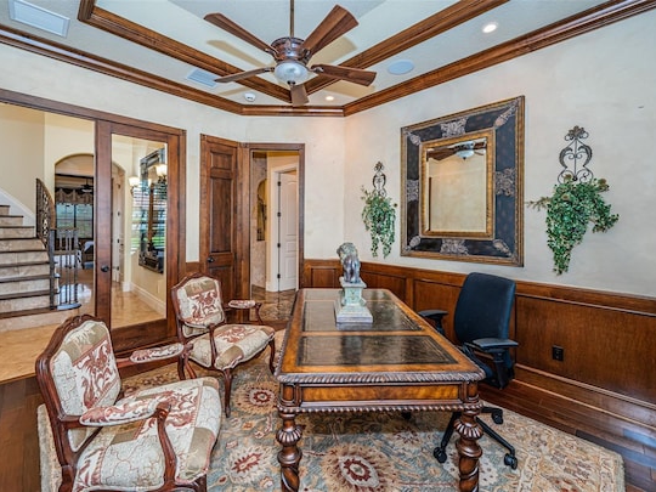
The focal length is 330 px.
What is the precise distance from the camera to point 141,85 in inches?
137

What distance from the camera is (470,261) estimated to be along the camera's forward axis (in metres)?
3.19

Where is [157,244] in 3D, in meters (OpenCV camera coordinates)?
(-1.99, -0.01, 3.79)

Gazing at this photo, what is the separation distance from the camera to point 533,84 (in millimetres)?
2749

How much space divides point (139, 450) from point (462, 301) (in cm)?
213

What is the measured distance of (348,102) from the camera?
4220mm

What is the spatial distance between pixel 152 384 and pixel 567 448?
3045mm

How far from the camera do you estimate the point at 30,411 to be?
2373mm

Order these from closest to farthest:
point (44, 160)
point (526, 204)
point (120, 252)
point (526, 204) → point (120, 252) → point (44, 160)

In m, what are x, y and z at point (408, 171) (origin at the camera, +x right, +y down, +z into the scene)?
(0.91, -0.83, 3.71)

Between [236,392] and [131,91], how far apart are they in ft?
10.5

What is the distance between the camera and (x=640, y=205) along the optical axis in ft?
7.43

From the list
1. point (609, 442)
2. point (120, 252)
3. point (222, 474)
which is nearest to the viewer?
point (222, 474)

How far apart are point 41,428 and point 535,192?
4020mm

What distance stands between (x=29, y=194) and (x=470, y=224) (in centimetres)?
708

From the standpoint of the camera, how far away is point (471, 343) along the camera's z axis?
1.90 m

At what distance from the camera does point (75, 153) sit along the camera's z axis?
570cm

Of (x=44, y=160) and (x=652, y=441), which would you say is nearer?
(x=652, y=441)

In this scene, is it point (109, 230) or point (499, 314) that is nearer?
point (499, 314)

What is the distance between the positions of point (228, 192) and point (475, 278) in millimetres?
3131

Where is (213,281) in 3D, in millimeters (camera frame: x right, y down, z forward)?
(-1050, 322, 2982)

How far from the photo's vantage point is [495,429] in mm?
2208

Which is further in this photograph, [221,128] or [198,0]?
[221,128]
